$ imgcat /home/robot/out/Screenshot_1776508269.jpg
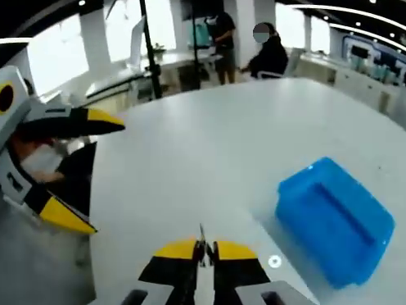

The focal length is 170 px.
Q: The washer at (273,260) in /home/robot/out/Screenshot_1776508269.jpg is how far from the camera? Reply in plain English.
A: Roughly 0.172 meters from the viewpoint.
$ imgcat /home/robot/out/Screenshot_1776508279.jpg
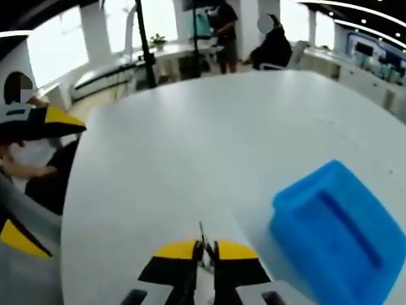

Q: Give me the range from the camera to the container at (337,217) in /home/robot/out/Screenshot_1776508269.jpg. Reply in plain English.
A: Estimated at 0.196 meters.
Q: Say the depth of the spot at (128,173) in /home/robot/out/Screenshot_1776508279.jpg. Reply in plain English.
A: I'd say 0.268 meters.
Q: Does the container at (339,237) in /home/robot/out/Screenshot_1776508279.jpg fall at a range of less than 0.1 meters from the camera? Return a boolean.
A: false
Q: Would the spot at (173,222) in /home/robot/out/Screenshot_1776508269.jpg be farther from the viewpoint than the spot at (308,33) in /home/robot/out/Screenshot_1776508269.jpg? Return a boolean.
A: false
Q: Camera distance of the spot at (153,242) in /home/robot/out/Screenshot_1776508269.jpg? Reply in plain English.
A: 0.208 meters.
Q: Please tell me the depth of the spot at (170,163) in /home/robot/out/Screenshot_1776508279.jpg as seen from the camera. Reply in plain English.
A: Close to 0.280 meters.
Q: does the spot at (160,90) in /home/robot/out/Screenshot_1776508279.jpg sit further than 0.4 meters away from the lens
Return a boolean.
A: true
